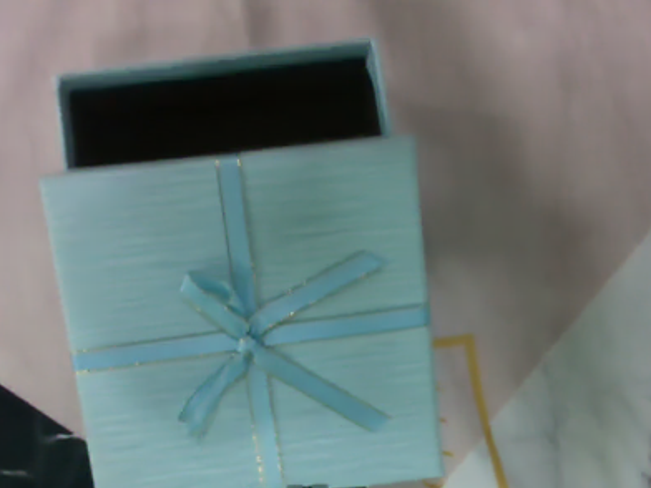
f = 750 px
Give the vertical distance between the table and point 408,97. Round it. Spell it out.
zero centimetres

